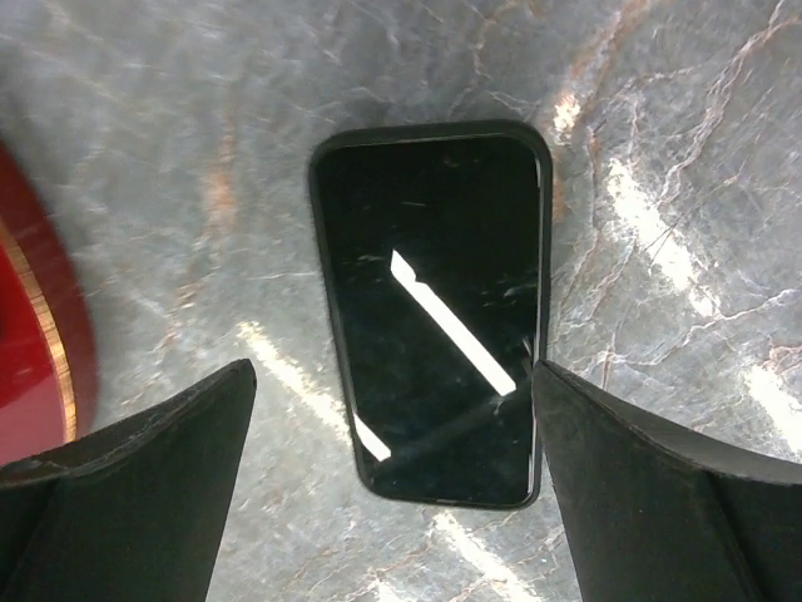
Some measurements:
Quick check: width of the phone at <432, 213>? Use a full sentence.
The phone at <432, 213> is roughly 7.5 centimeters across.
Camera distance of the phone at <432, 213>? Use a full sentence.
In this image, the depth of the phone at <432, 213> is roughly 15.4 centimeters.
